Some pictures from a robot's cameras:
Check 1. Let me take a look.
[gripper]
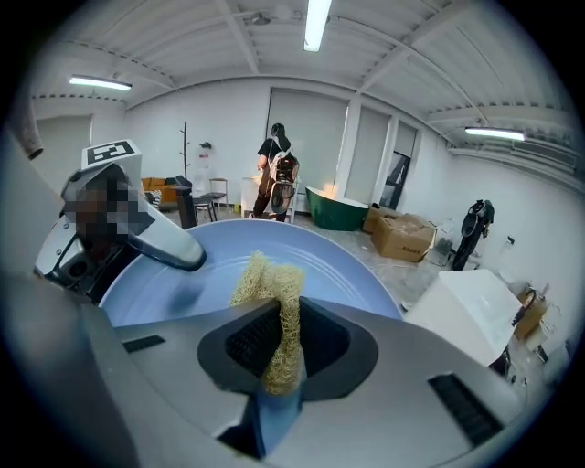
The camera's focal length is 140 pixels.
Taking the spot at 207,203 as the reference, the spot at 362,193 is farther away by 103 centimetres.
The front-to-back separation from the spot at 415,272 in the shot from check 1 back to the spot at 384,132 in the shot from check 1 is 73 centimetres.
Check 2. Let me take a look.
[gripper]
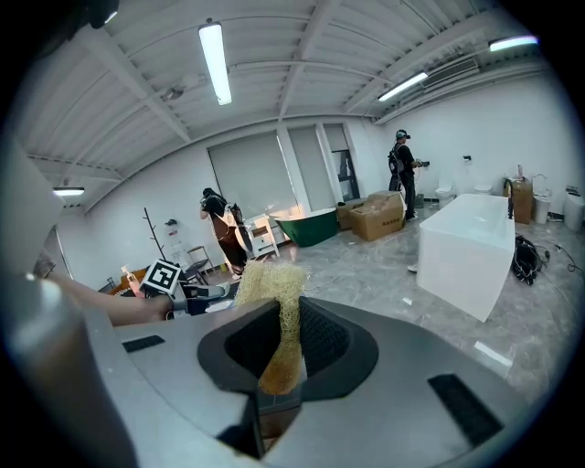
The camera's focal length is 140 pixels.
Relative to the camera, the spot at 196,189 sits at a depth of 237 centimetres.
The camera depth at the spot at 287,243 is 305 centimetres.
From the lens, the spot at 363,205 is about 245 centimetres away.
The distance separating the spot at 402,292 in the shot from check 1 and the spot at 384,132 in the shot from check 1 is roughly 304 centimetres.
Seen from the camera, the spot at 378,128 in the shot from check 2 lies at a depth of 315 centimetres.
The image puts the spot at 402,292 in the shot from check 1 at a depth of 122 centimetres.
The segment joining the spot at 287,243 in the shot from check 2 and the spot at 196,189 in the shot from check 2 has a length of 221 centimetres.
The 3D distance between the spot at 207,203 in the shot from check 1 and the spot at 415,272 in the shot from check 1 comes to 314 centimetres.
